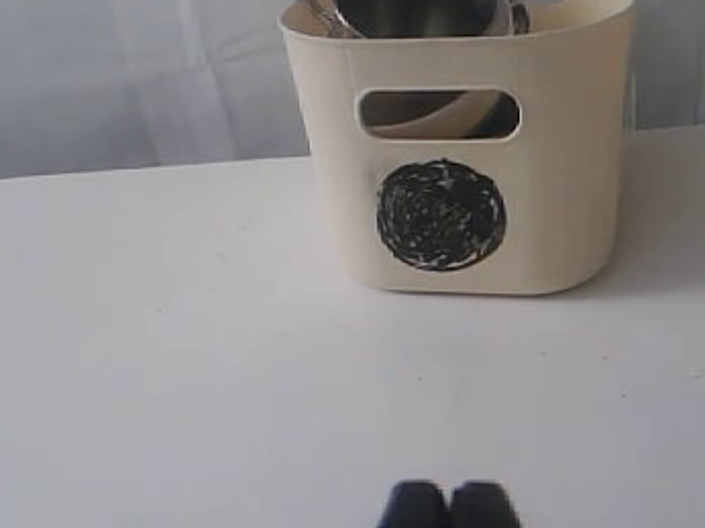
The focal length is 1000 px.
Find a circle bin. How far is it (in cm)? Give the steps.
Position in the image: (512, 215)
Edge pixels: (302, 109), (622, 109)
Size in pixels = 622 - 302 = 320 px
Physical size ≈ 15.6 cm
Depth = focal length · physical size / size in pixels = 1000 · 15.6 / 320 = 48.8 cm
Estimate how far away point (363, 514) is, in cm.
39.2
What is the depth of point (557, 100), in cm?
45.5
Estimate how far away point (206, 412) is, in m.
0.463
